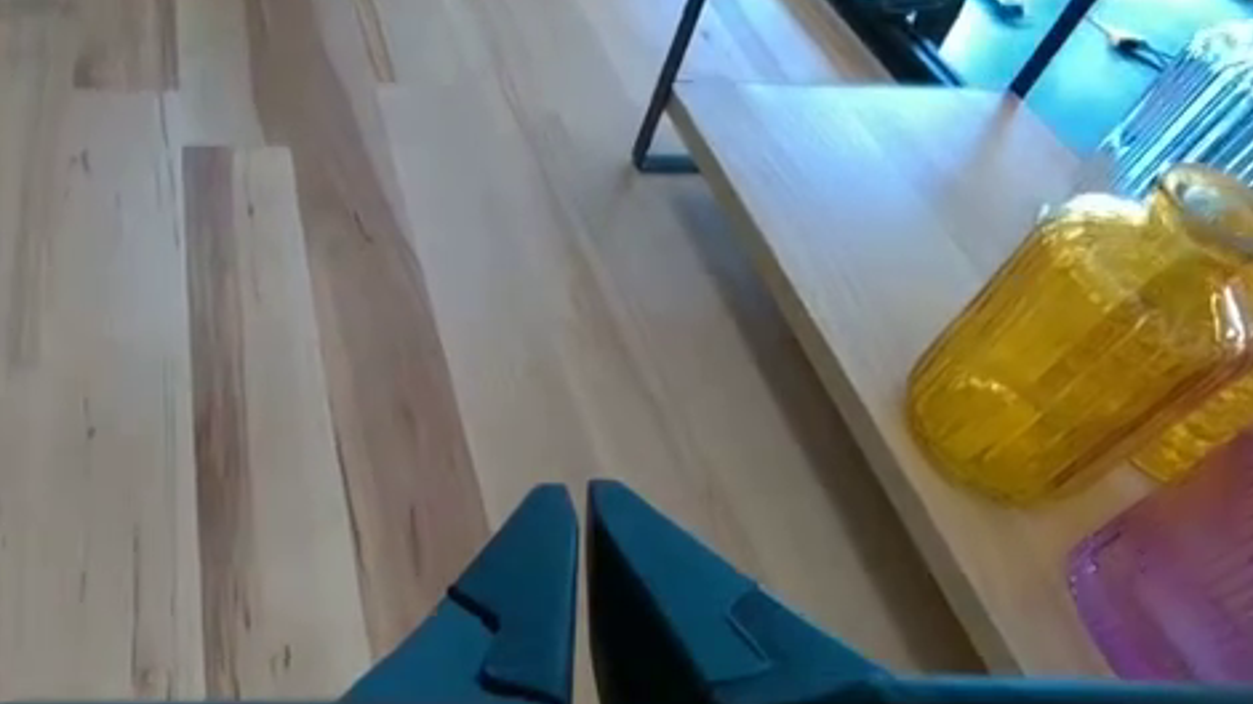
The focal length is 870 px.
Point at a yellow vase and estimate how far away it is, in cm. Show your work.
Position in the image: (1115, 326)
Endpoints: (1035, 230), (1173, 423)
Span in the image = √((1173 - 1035)² + (423 - 230)²) = 237 px
Real span ≈ 6.1 cm
Distance = focal length · real span / span in the image = 870 · 6.1 / 237 = 22.4 cm
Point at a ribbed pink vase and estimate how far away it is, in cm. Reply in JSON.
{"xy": [1201, 574], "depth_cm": 21.4}
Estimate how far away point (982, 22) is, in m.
0.56
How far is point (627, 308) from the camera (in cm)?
35.2
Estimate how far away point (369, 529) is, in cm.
26.8
